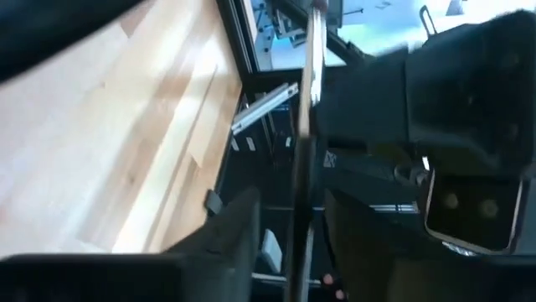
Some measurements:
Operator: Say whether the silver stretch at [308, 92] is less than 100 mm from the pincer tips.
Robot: yes
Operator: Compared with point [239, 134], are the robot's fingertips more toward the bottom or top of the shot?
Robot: bottom
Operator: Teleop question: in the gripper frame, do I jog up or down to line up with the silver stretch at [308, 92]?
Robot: up
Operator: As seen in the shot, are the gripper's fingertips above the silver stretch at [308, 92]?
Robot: no
